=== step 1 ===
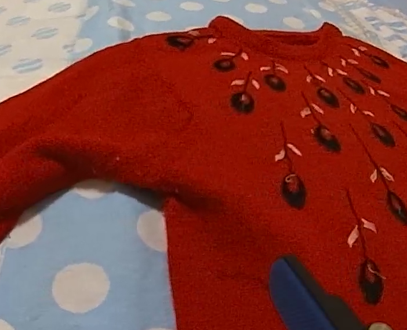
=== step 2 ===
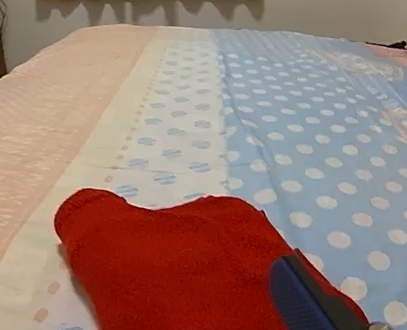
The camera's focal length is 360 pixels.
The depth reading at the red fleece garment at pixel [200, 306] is 23.1 centimetres.
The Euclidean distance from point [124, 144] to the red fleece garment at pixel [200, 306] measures 35.2 centimetres.
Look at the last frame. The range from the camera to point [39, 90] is 69.4 centimetres.
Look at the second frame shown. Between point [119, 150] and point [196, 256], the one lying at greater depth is point [119, 150].
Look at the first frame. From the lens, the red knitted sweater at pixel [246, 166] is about 23.7 centimetres away.
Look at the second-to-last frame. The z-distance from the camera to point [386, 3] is 62.3 centimetres.
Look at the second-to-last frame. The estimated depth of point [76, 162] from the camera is 20.6 centimetres.
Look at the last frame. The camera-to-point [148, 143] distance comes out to 54.2 centimetres.
